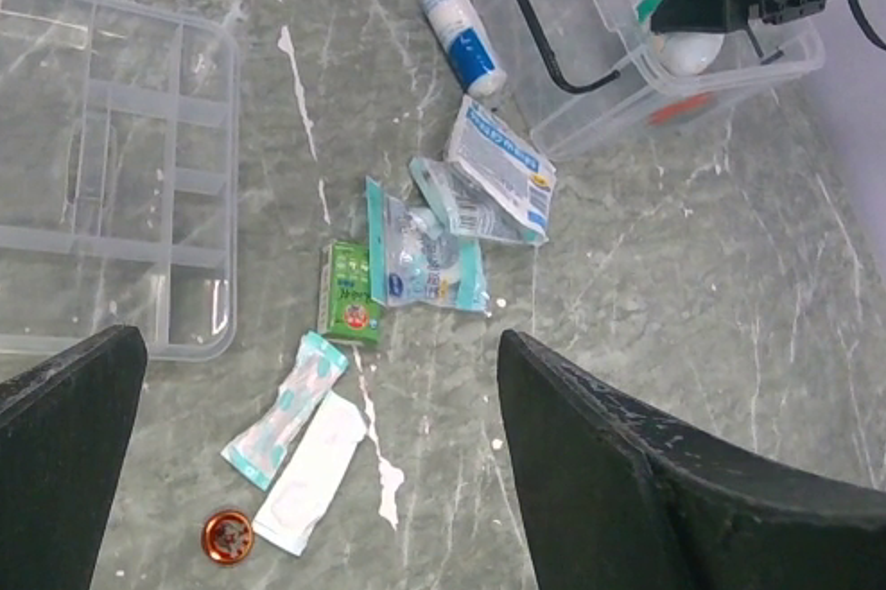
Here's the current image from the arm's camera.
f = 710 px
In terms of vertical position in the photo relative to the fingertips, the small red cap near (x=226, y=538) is further down.
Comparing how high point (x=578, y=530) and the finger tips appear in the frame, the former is lower.
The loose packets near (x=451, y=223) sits 11.8 in from the gripper's fingertips.
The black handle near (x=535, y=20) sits 15.3 in from the gripper's fingertips.
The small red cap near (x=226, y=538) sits 9.6 in from the gripper's fingertips.
